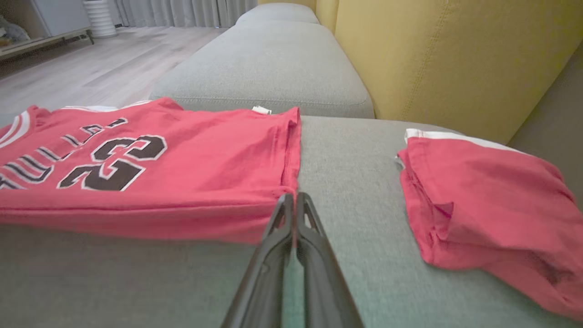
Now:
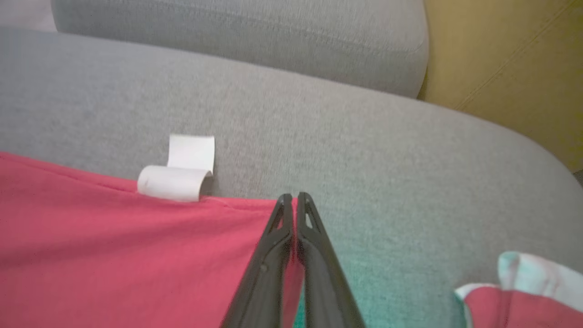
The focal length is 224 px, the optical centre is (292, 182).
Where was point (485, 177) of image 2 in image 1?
hidden
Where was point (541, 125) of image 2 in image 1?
[450, 122]
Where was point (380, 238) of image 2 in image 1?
[357, 148]
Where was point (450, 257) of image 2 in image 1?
[391, 152]
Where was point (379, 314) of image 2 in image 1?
[363, 166]
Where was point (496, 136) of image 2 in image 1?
[413, 123]
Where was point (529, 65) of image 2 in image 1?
[422, 92]
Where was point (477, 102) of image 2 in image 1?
[407, 119]
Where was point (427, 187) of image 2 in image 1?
[375, 135]
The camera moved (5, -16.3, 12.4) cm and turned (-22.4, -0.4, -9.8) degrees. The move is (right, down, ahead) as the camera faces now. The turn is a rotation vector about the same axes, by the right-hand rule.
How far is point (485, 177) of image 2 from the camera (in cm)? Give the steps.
Match in image 1: hidden, so can't triangulate
Depth ≈ 16.4 cm
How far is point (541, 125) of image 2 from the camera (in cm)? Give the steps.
Match in image 1: (450, 122)
Lens distortion: too large to triangulate
Depth ≈ 27.1 cm
